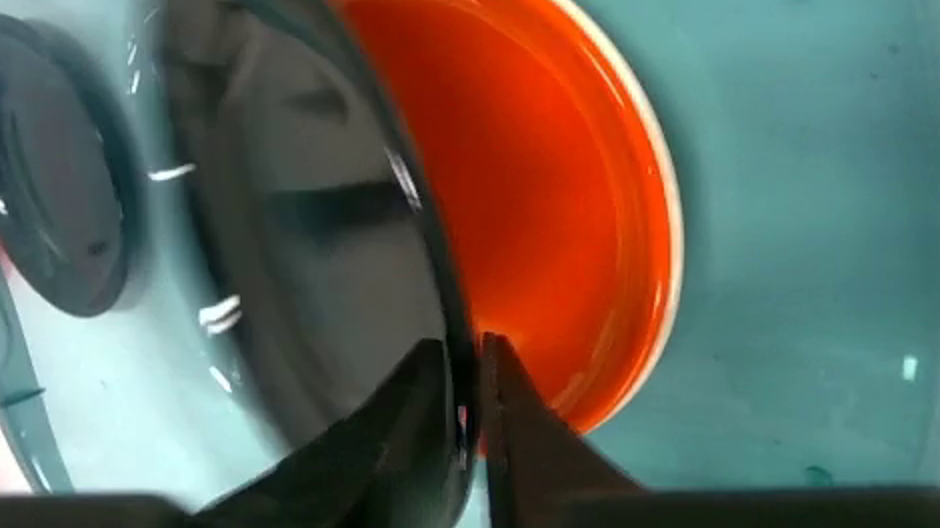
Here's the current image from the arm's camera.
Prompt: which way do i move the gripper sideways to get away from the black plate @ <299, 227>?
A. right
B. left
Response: A

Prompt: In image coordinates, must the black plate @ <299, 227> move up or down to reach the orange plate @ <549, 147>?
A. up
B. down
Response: A

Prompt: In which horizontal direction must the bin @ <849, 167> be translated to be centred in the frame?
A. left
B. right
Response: A

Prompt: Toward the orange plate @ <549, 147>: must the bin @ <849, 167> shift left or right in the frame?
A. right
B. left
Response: B

